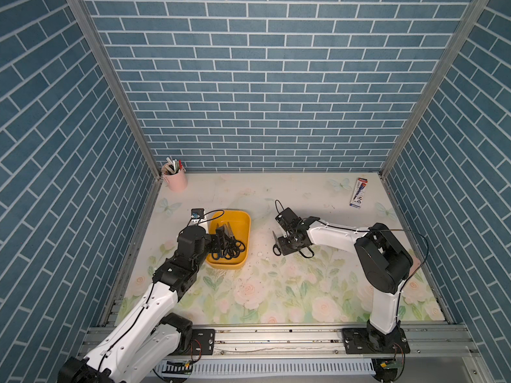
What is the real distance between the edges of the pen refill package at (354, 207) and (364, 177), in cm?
19.1
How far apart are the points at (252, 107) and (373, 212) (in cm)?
71.6
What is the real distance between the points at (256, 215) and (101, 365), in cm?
73.4
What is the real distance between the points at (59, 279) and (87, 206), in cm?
22.6
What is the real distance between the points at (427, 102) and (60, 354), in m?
1.50
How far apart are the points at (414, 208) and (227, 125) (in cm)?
90.0
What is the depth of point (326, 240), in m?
0.64
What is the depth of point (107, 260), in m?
0.88
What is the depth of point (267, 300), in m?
0.84
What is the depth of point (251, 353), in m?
0.74
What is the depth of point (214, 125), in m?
1.05
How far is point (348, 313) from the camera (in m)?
0.81
